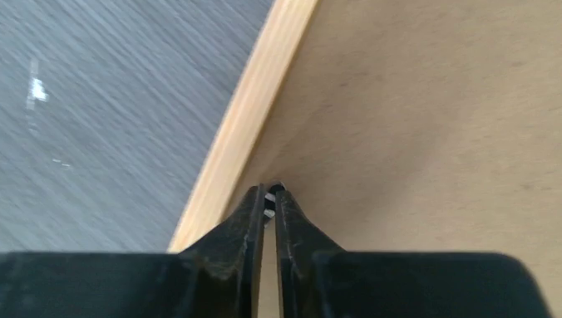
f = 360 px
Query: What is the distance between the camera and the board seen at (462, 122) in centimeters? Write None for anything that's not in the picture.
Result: 14.4
